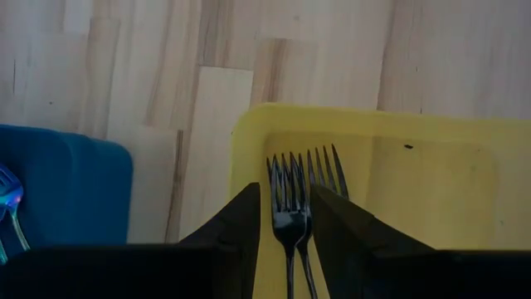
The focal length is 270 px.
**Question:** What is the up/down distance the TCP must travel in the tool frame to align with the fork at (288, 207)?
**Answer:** down: 4.6 cm

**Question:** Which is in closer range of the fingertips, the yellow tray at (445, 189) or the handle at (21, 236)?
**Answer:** the yellow tray

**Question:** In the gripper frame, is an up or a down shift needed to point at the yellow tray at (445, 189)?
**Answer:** down

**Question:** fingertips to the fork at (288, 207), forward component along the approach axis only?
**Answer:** about 6.9 cm

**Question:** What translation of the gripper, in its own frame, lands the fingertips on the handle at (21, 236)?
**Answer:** left: 21.4 cm, down: 8.5 cm and forward: 8.6 cm

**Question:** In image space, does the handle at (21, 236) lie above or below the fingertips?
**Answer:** below

